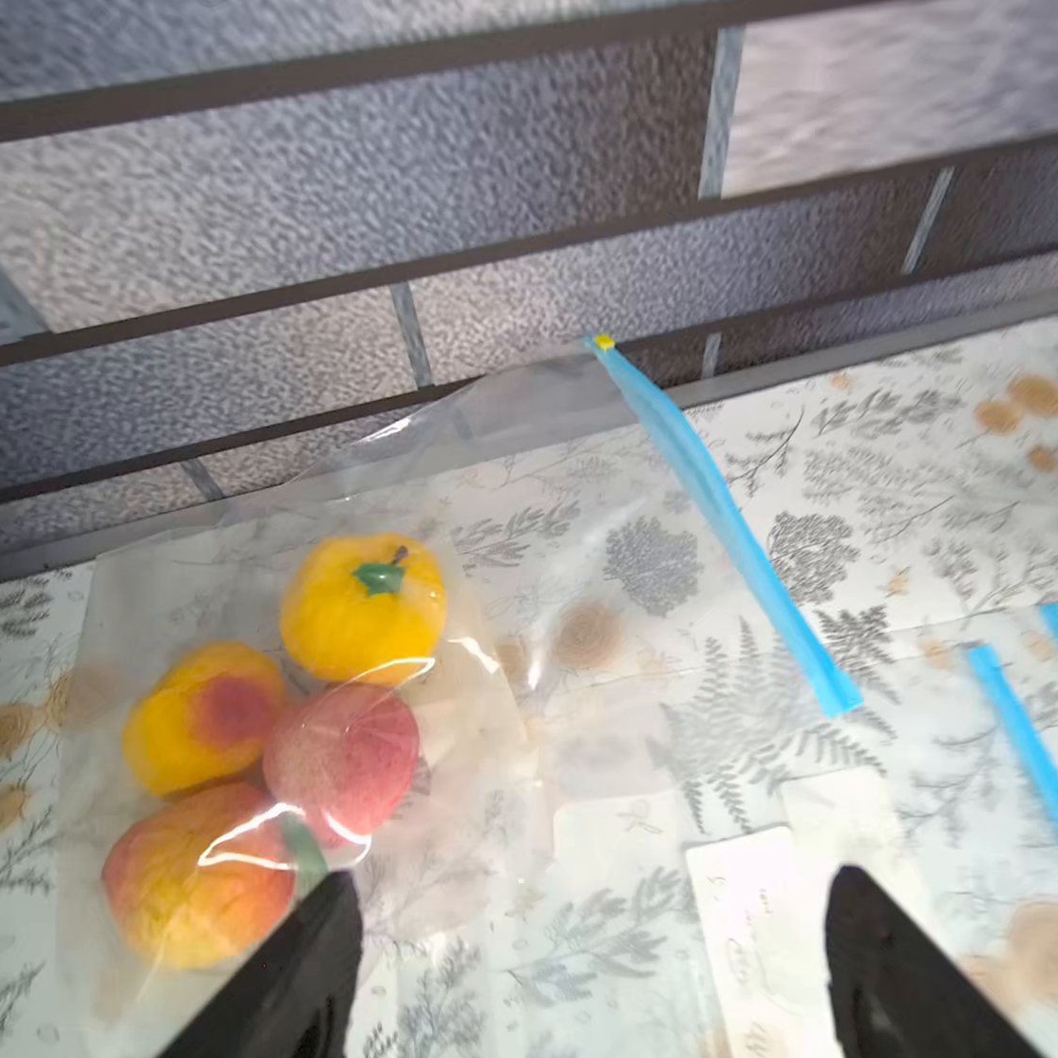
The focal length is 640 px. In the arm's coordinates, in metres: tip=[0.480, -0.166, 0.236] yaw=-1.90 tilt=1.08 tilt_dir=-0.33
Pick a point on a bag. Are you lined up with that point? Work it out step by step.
Bag: pixel (426, 653)
Spot straight below the gripper: (589, 975)
Gap right in the picture ≈ -0.075 m
Gap up in the picture ≈ 0.115 m
Picture right, in the arm's axes = (cos(yaw), sin(yaw)) = (cos(-1.90), sin(-1.90)) = (-0.323, -0.946)
Picture up, in the arm's axes = (-sin(yaw), cos(yaw)) = (0.946, -0.323)
Move = gap right × picture right + gap up × picture up = -0.075 × (-0.323, -0.946) + 0.115 × (0.946, -0.323) = (0.133, 0.034) m
New position = tip + move = (0.480, -0.166) + (0.133, 0.034) = (0.613, -0.132) m
Length of the move = √(0.133² + 0.034²) = 0.137 m
Lined up (within 0.02 m)? 0.137 ≥ 0.02, so no
